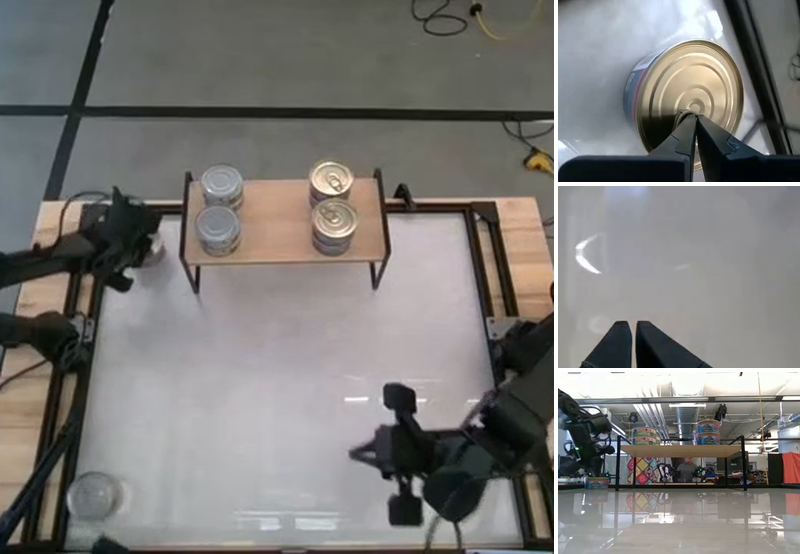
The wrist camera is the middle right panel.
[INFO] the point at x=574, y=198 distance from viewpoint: 47 cm
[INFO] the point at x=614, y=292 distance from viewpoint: 40 cm
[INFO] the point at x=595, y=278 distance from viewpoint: 40 cm
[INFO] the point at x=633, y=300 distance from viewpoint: 40 cm
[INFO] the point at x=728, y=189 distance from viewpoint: 53 cm
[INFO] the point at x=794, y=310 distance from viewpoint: 43 cm
